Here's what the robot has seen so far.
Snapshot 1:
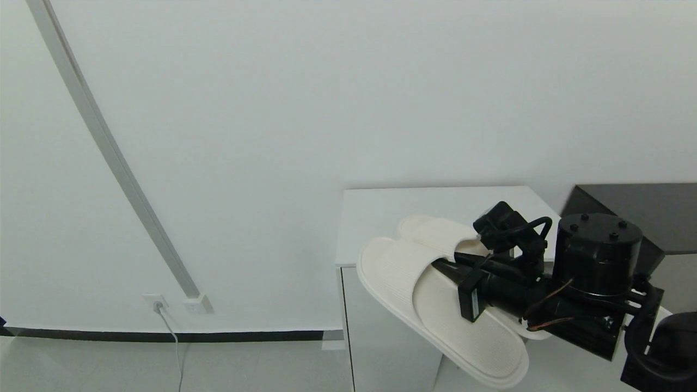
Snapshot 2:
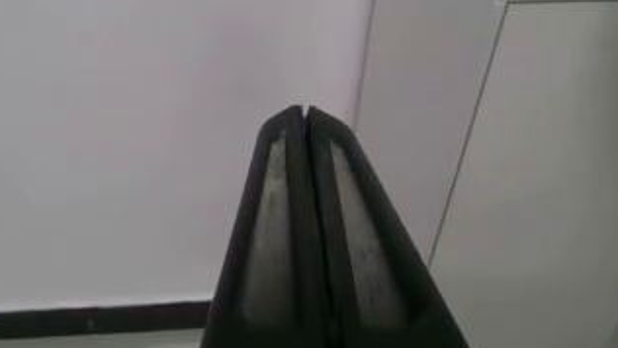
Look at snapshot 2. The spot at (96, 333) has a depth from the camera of 99.8 centimeters.
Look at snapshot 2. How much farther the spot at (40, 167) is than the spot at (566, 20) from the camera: 34.9 centimeters.
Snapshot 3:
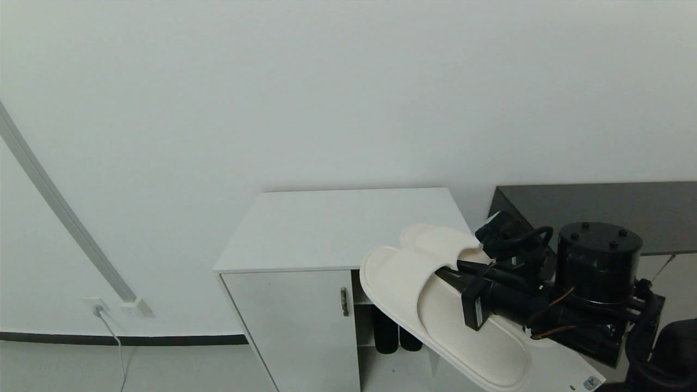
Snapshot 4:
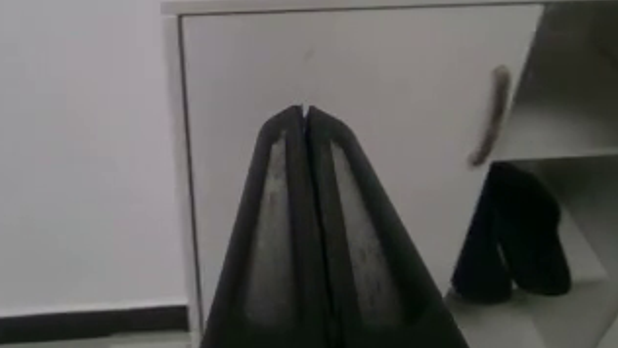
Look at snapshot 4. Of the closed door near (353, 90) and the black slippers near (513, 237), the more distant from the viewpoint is the black slippers.
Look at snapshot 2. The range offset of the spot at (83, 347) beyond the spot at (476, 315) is 33.2 centimeters.
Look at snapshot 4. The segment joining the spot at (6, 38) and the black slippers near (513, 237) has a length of 60.6 centimeters.
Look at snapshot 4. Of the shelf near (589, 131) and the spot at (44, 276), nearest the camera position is the shelf near (589, 131).
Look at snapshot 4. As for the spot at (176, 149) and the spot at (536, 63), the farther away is the spot at (536, 63).
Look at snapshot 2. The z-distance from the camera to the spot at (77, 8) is 63.0 centimeters.
